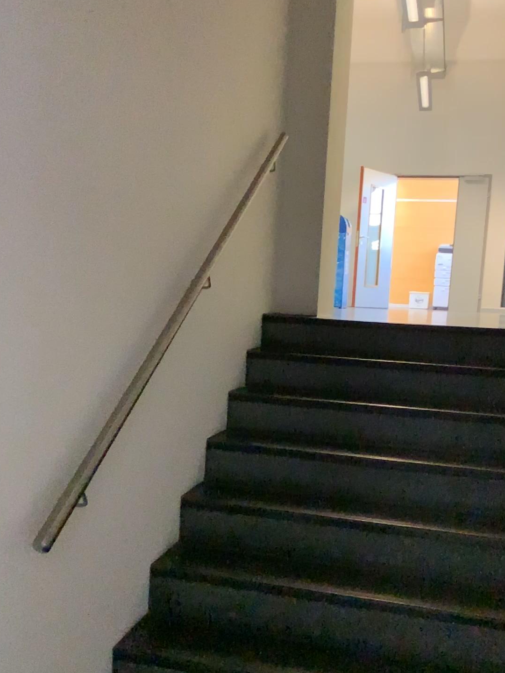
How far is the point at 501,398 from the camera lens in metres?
3.19

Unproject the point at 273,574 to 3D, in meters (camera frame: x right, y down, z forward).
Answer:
(0.07, 0.82, 2.53)

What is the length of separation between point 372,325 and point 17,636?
2.47 m

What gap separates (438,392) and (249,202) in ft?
3.95

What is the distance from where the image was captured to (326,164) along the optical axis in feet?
13.4

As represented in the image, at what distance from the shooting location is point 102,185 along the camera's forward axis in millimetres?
1982

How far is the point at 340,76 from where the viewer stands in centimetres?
405

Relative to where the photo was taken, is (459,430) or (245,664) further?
(459,430)

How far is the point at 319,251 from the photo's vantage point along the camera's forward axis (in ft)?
13.7

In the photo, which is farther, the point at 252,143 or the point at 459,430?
the point at 252,143

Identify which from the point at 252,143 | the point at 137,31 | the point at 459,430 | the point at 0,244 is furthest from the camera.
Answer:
the point at 252,143

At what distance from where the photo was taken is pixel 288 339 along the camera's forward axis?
364 cm

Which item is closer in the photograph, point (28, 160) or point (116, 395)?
point (28, 160)

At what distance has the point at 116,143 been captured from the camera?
2.05 metres

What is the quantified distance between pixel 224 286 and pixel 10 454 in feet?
5.31

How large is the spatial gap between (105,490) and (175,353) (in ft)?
2.02

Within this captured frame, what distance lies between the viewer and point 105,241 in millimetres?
2022

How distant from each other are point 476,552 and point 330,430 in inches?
32.6

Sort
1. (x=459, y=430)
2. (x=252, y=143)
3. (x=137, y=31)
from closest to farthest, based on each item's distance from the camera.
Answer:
(x=137, y=31), (x=459, y=430), (x=252, y=143)

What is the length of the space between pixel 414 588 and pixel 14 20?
1971mm

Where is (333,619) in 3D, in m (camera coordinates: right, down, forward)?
(0.26, 0.90, 2.34)

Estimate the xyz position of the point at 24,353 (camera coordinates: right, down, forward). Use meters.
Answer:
(-0.51, 0.04, 1.67)

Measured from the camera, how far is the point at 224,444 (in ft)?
10.2
